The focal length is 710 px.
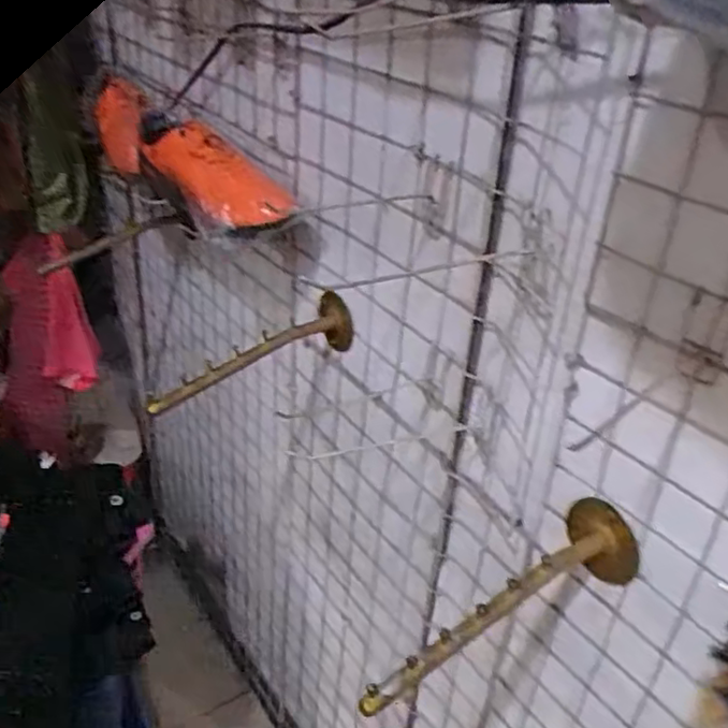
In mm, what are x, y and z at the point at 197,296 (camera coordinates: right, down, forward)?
(-289, -116, 1236)

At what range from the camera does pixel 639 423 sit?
0.548 metres

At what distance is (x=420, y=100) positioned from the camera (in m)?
0.638

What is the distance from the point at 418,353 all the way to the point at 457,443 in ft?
0.336

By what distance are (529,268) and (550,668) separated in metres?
0.413

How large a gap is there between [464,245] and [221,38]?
0.441m

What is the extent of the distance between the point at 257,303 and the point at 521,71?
602 mm

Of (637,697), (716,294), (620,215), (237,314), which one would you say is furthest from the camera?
(237,314)

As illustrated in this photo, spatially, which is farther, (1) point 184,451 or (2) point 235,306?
(1) point 184,451

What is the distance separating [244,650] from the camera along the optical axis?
1.565 meters

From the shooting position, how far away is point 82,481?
1.124 metres

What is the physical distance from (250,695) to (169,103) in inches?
47.71

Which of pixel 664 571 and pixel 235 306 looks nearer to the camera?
pixel 664 571

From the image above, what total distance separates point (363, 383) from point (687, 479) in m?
0.422

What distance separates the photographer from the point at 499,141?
0.570 metres

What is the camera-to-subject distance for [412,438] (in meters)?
0.814

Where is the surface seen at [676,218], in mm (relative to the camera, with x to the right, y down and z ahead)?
(208, -97, 474)

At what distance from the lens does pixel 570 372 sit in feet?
1.926

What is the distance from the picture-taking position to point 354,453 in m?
0.927

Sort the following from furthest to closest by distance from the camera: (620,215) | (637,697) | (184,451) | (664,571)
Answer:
(184,451), (637,697), (664,571), (620,215)

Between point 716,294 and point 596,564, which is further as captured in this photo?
point 596,564

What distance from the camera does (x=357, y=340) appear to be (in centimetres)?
86.5

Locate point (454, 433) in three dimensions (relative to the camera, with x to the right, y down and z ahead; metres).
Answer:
(0.093, 0.071, 0.732)
